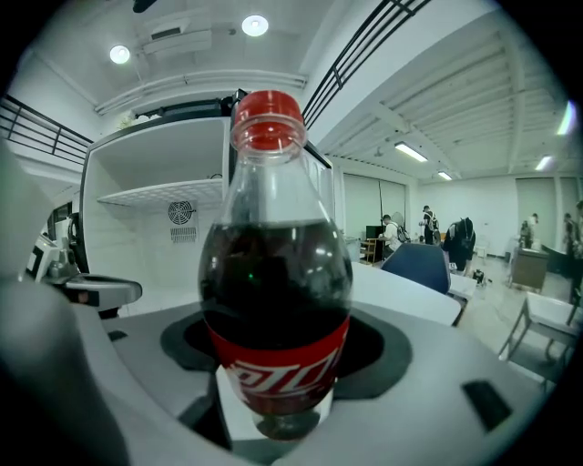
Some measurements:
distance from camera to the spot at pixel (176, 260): 0.373 meters
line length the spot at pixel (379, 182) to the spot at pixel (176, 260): 4.835 meters
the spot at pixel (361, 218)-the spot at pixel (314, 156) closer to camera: the spot at pixel (314, 156)
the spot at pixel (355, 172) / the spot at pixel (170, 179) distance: 4.059 meters
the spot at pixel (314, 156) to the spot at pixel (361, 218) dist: 3.751 meters
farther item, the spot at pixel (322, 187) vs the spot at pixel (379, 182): the spot at pixel (379, 182)
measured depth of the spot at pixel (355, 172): 3.369 meters
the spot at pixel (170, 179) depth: 0.343 meters
